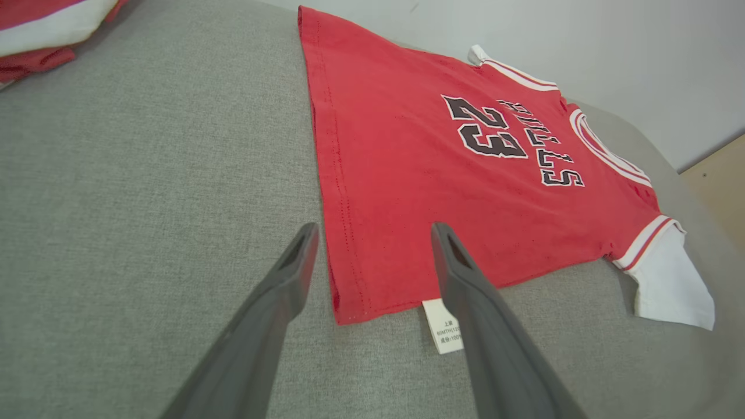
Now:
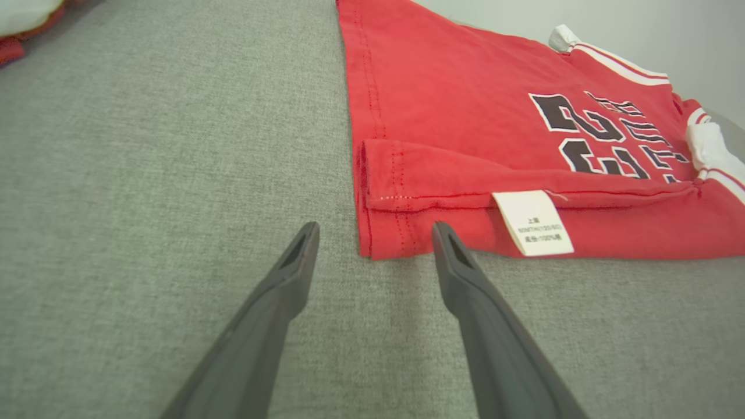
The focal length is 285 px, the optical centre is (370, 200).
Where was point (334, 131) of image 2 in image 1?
[293, 114]
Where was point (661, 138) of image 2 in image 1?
[538, 127]
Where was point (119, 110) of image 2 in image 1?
[148, 97]
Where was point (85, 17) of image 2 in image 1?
[112, 33]
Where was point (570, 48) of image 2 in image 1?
[481, 63]
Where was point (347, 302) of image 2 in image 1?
[299, 209]
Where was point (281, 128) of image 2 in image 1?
[258, 111]
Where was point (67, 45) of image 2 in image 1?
[103, 53]
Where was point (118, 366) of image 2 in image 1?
[163, 235]
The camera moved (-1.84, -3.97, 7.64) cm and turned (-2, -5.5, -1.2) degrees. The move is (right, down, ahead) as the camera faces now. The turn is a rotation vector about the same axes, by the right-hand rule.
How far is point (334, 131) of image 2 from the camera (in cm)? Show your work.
In image 1: (293, 114)
Lens distortion: small
Corrected for the turn = (293, 114) rotated by (2, 5.5, 1.2) degrees = (323, 104)
Shift in y = 104 - 131 = -27 px
Pixels from centre = 104 - 200 = -96 px
Depth = (focal length * move down - pixels from centre * move ahead) / shift = (285 * (-3.97) - (-96) * 7.64) / (-27) = (-1131.45 - (-733.44)) / (-27) = -398.01 / (-27) = 14.7 cm
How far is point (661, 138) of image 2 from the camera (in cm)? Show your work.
In image 1: (538, 127)
Lens distortion: too large to triangulate
Depth ≈ 23.1 cm
